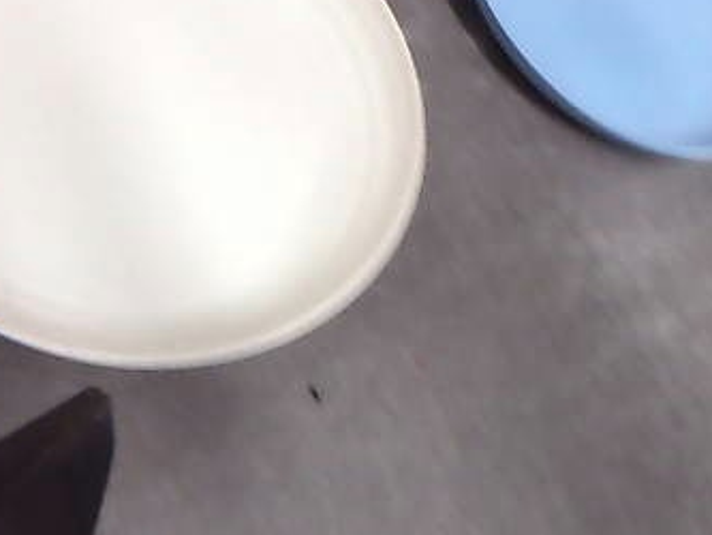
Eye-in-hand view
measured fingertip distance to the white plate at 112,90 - 26.0cm
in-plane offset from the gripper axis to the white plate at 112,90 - left: 11.5cm / down: 2.2cm
